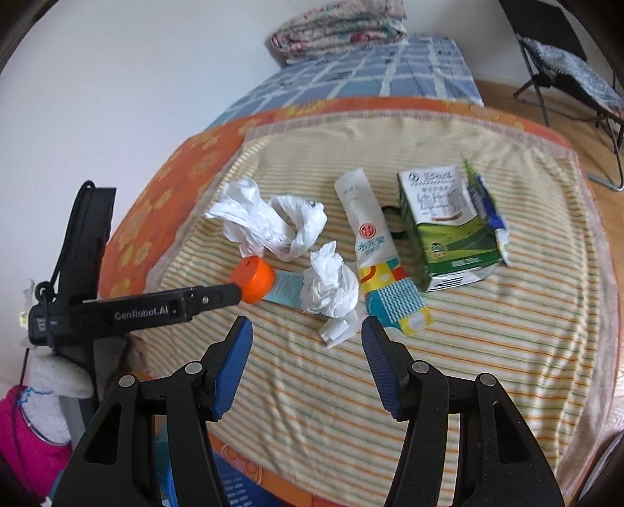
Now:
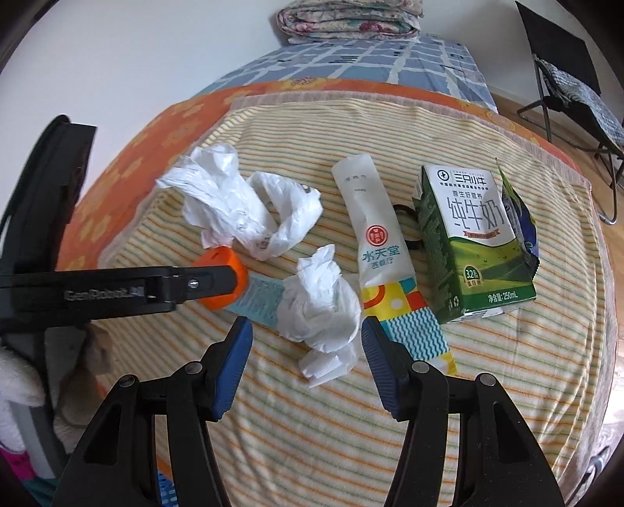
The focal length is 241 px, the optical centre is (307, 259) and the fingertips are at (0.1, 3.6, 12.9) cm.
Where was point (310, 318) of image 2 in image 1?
[323, 294]
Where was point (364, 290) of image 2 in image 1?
[360, 270]
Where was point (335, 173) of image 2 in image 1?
[337, 187]
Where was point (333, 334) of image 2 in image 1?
[340, 304]
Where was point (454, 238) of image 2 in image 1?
[421, 224]
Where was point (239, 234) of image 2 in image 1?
[268, 244]
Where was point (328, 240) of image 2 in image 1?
[335, 239]
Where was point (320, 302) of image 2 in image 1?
[329, 281]
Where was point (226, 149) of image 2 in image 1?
[249, 183]
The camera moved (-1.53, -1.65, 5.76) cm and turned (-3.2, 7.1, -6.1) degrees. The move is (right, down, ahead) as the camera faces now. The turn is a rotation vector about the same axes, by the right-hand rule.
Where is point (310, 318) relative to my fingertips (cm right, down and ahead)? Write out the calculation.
Same point in image 1: (323, 294)
Lens distortion: small
Corrected for the turn = (323, 294) rotated by (3.2, -7.1, 6.1) degrees = (290, 280)
Shift in y = 280 - 318 = -38 px
Pixels from centre = 280 - 259 = 21 px
Depth = (focal length × move down - pixels from centre × move ahead) / shift = (241 × (-1.65) - 21 × 5.76) / (-38) = (-397.65 - 120.96) / (-38) = -518.61 / (-38) = 13.6 cm
Right of the camera = (x - centre x) × depth / focal length = (310 - 307) × 13.6 / 241 = 0.2 cm
Down from the camera = (y - centre y) × depth / focal length = (318 - 259) × 13.6 / 241 = 3.3 cm
Offset = (right, down, depth) - fingertips = (0.2, 3.3, 13.6) - (0.1, 3.6, 12.9) = (0.1, -0.3, 0.7) cm
Would the fingertips close on that exact spot? maybe
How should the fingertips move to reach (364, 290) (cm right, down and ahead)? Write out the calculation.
Same point in image 1: (360, 270)
Lens distortion: small
Corrected for the turn = (360, 270) rotated by (3.2, -7.1, 6.1) degrees = (329, 260)
Shift in x = 329 - 364 = -35 px
Pixels from centre = 329 - 307 = 22 px
Depth = (focal length × move right - pixels from centre × move ahead) / shift = (241 × (-1.53) - 22 × 5.76) / (-35) = (-368.73 - 126.72) / (-35) = -495.45 / (-35) = 14.2 cm
Right of the camera ≈ 3.5 cm
Down from the camera ≈ 1.9 cm
Offset = (right, down, depth) - fingertips = (3.5, 1.9, 14.2) - (0.1, 3.6, 12.9) = (3.4, -1.7, 1.3) cm
Would the fingertips close on that exact spot? no
